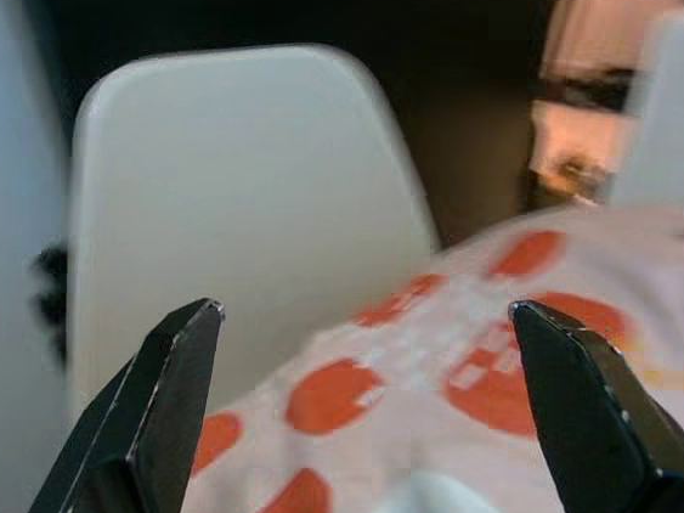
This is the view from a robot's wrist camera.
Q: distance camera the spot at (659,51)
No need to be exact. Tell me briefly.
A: Estimated at 67 centimeters.
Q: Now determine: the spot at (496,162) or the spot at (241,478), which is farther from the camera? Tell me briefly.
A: The spot at (496,162) sits farther back.
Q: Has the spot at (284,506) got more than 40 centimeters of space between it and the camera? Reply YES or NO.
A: NO.
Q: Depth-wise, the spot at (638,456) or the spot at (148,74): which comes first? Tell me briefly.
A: It looks like the spot at (638,456) is nearer.
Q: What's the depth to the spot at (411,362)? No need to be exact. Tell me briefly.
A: It's about 29 centimeters away.
